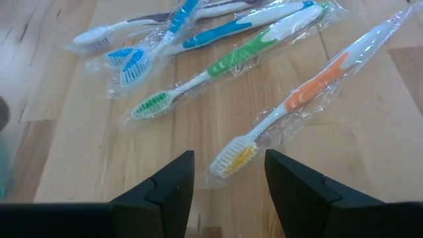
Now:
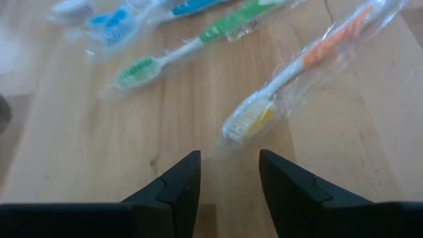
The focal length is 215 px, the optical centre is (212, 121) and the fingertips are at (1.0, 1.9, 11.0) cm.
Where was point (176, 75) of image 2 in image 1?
[186, 106]
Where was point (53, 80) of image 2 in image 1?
[74, 107]
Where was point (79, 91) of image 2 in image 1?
[98, 120]
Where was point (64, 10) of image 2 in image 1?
[82, 42]
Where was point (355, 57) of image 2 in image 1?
[338, 96]
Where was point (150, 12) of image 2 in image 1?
[162, 49]
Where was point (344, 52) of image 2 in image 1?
[327, 94]
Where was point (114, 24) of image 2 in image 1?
[130, 65]
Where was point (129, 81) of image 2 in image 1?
[145, 114]
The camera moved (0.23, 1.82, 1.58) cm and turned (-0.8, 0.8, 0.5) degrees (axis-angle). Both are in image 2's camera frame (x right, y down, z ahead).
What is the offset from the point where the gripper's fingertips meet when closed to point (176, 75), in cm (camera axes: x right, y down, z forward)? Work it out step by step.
Match in image 1: (186, 106)
Lens distortion: small
Without the rotation = (186, 106) rotated by (0.8, -0.8, -0.5) degrees = (183, 103)
Parallax in y = 103 − 75 = 28 px
Pixels from centre = 103 − 121 = -18 px
Depth = (focal length × move down − pixels from centre × move ahead) / parallax = (215 × 1.82 − (-18) × 1.58) / 28 = (391.3 − (-28.44)) / 28 = 419.74 / 28 = 15.0 cm
Right of the camera = (x − centre x) × depth / focal length = (176 − 212) × 15.0 / 215 = -2.5 cm
Down from the camera = (y − centre y) × depth / focal length = (75 − 121) × 15.0 / 215 = -3.2 cm
Offset = (right, down, depth) − fingertips = (-2.5, -3.2, 15.0) − (1.0, 1.9, 11.0) = (-3.5, -5.1, 4.0) cm
Between the fingers? no
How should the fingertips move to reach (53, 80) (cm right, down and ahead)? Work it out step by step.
Match in image 1: (74, 107)
Lens distortion: small
Without the rotation = (74, 107) rotated by (0.8, -0.8, -0.5) degrees = (69, 105)
Parallax in y = 105 − 80 = 25 px
Pixels from centre = 105 − 121 = -16 px
Depth = (focal length × move down − pixels from centre × move ahead) / parallax = (215 × 1.82 − (-16) × 1.58) / 25 = (391.3 − (-25.28)) / 25 = 416.58 / 25 = 16.7 cm
Right of the camera ≈ -12.6 cm
Down from the camera ≈ -3.2 cm
Offset = (right, down, depth) − fingertips = (-12.6, -3.2, 16.7) − (1.0, 1.9, 11.0) = (-13.6, -5.1, 5.7) cm
Between the fingers? no
